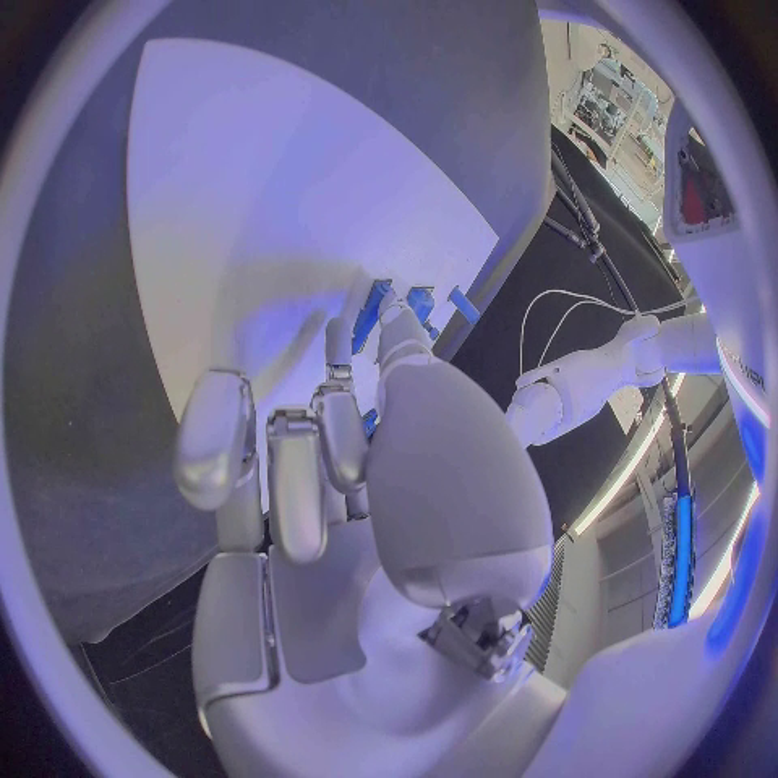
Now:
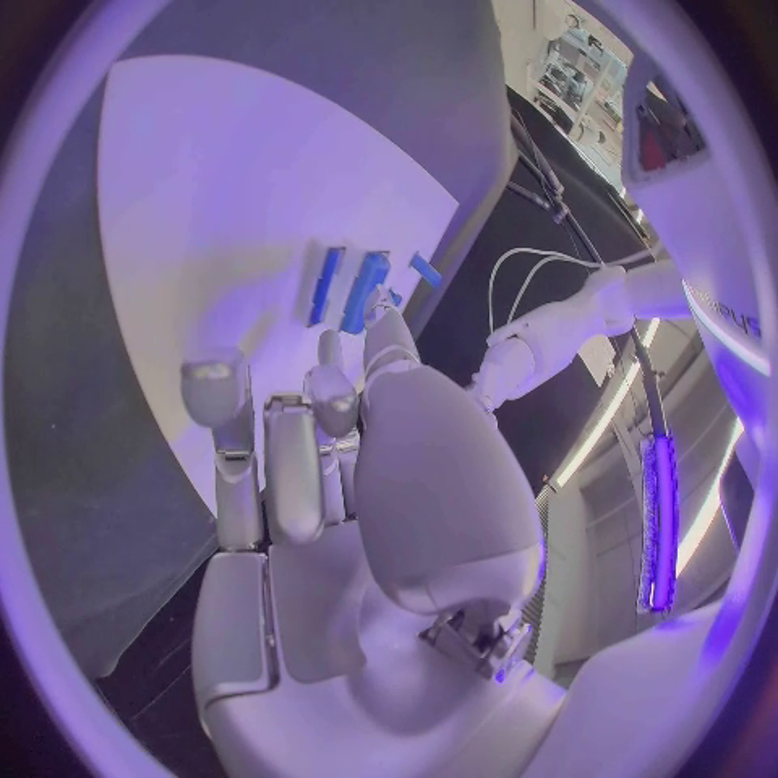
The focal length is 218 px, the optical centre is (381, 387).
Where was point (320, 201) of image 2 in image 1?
[368, 227]
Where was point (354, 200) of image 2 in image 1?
[401, 229]
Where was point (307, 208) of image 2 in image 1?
[354, 233]
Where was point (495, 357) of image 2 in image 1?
[522, 400]
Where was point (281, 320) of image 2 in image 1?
[316, 345]
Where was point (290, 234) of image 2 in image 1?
[335, 258]
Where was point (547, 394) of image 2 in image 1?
[572, 440]
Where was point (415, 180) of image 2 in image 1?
[462, 214]
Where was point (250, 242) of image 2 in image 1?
[292, 262]
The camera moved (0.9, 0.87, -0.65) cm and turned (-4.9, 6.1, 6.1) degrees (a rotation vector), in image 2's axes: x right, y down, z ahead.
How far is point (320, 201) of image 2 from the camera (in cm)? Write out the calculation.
Match in image 1: (368, 227)
Lens distortion: too large to triangulate
Depth ≈ 10.4 cm
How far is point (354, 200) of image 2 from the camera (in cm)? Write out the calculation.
Match in image 1: (401, 229)
Lens distortion: too large to triangulate
Depth ≈ 12.4 cm
